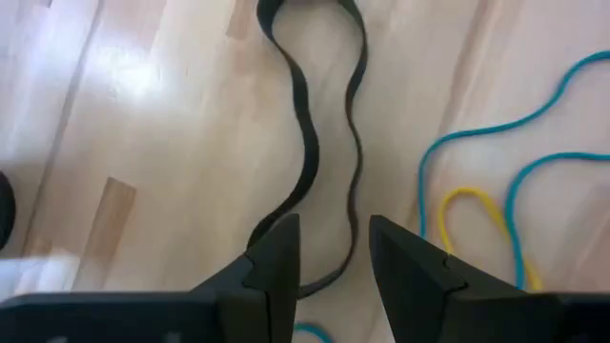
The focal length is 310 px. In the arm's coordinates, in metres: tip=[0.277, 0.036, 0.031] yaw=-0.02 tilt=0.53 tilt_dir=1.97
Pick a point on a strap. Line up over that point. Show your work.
Strap: pixel (308, 174)
Spot straight below the gripper: (346, 225)
Offset right in the image ≈ -0.016 m
Offset up in the image ≈ 0.024 m
Image right, in the arm's axes = (cos(yaw), sin(yaw)) = (cos(-0.02), sin(-0.02)) = (1.000, -0.020)
Image up, in the arm's axes = (-sin(yaw), cos(yaw)) = (0.020, 1.000)
Move = offset right × image right + offset up × image up = -0.016 × (1.000, -0.020) + 0.024 × (0.020, 1.000) = (-0.016, 0.024) m
Goal = tip + move = (0.277, 0.036) + (-0.016, 0.024) = (0.261, 0.060) m
Distance to move = √((-0.016)² + 0.024²) = 0.029 m
Lined up before moving (within 0.02 m)? 0.029 ≥ 0.02, so no
